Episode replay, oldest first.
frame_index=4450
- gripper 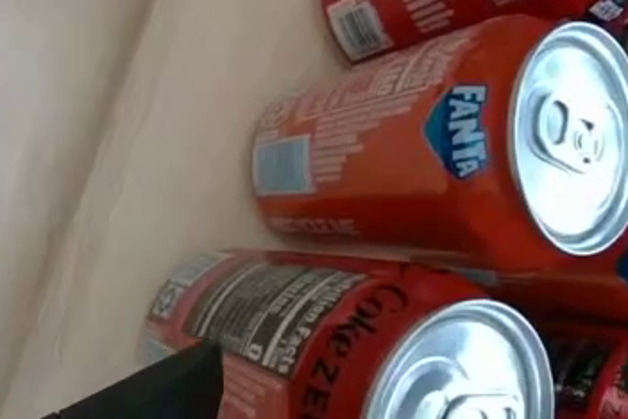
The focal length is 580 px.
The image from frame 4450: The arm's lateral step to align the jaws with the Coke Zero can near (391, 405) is 0.8 cm left.
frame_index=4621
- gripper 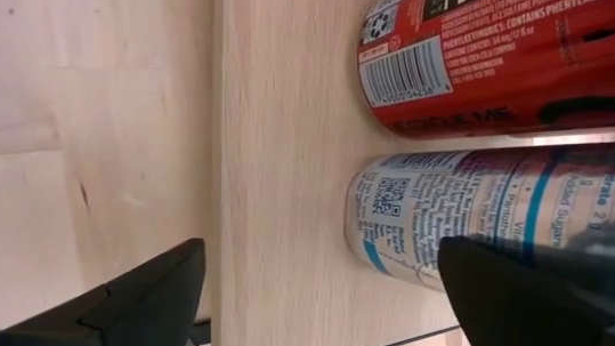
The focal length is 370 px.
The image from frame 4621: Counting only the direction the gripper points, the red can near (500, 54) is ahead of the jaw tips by 0.7 cm.
